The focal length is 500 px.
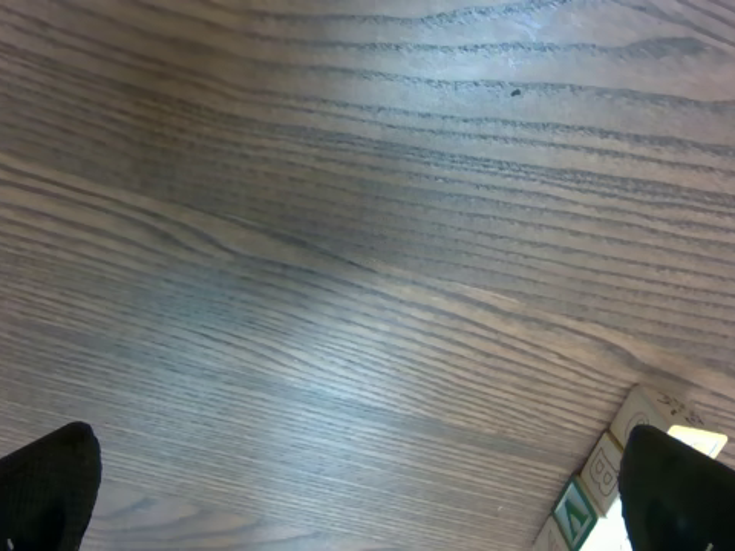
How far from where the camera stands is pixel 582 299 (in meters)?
0.225

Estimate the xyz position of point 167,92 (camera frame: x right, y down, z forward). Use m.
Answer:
(-0.073, -0.067, 0.179)

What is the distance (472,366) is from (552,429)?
6.0 centimetres

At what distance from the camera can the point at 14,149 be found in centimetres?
18.3

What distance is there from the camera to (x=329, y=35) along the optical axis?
17.6 centimetres

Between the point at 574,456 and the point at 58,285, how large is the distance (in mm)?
263

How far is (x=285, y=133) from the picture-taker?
0.188 meters

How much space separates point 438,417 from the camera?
0.809 ft

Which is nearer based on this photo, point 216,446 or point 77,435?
point 77,435

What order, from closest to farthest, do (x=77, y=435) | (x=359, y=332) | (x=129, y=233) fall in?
1. (x=77, y=435)
2. (x=129, y=233)
3. (x=359, y=332)

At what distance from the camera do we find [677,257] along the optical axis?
22.1cm

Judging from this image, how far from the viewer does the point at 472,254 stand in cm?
21.3

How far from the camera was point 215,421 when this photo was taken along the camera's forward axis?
0.783 ft

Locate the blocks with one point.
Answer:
[601, 478]

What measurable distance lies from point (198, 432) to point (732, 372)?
0.264 meters

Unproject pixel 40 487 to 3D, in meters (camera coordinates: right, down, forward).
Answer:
(-0.049, 0.032, 0.073)

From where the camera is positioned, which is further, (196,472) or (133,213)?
(196,472)

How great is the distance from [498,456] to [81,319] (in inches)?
8.35
